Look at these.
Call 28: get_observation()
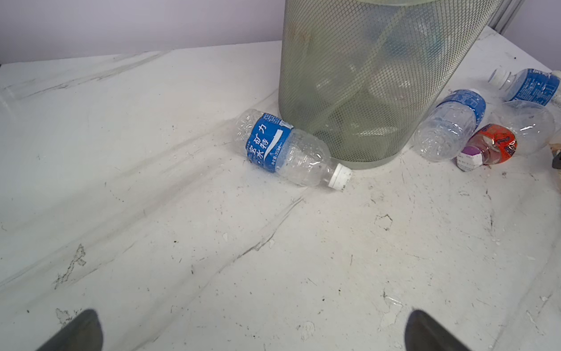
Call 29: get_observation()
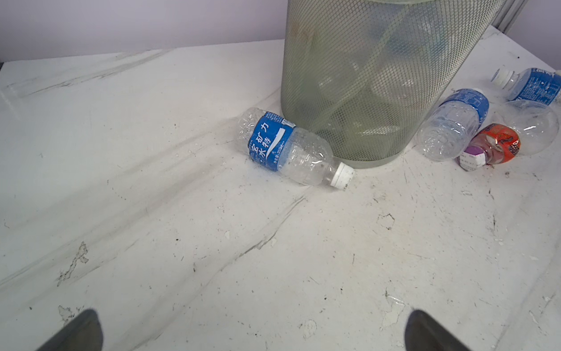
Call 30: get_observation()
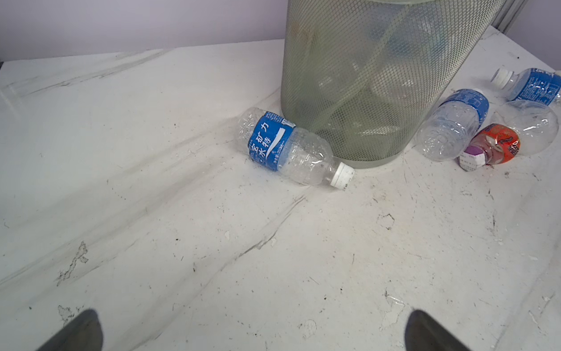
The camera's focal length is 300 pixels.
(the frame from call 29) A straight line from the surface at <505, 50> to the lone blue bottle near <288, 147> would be 653 mm long.
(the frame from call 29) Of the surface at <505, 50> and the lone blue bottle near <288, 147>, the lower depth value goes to the lone blue bottle near <288, 147>.
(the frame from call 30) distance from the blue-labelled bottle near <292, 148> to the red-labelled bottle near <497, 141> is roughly 300 mm
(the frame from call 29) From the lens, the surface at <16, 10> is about 478 mm away.
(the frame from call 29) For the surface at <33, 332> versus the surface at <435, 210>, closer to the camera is the surface at <33, 332>.
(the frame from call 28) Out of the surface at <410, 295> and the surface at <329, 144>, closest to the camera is the surface at <410, 295>.
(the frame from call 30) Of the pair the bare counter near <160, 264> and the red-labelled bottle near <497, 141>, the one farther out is the red-labelled bottle.
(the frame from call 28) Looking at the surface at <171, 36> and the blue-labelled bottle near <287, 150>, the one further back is the surface at <171, 36>.
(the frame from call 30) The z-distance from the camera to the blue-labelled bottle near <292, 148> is 387 mm.
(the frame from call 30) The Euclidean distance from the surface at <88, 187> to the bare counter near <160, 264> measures 148 mm.
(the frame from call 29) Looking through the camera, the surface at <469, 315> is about 346 mm away.
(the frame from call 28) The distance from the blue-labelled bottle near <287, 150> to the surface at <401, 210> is 171 mm.
